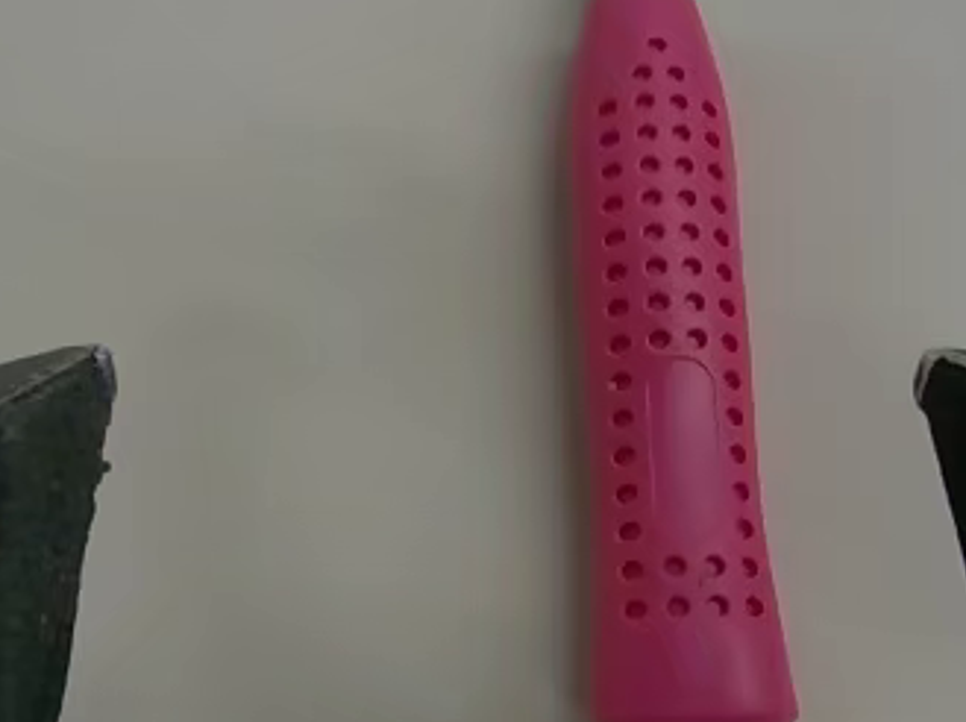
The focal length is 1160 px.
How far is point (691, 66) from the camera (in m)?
0.15
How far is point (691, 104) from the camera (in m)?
0.15
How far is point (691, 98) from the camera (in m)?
0.15
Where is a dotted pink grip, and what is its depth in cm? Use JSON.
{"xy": [691, 676], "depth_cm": 12.4}
